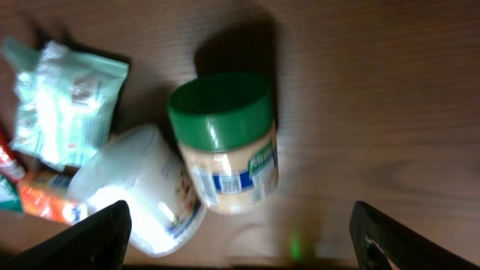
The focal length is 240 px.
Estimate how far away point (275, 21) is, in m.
0.159
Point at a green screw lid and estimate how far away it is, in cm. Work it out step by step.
Position in the image: (220, 112)
Edges: (170, 118), (271, 105)
Size in the image = sqrt((271 - 170)^2 + (118 - 105)^2) = 102 px
Physical size: about 6.1 cm
Depth = focal length * physical size / size in the image = 240 * 6.1 / 102 = 14.4 cm
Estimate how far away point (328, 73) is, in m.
0.174
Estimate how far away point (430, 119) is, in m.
0.187
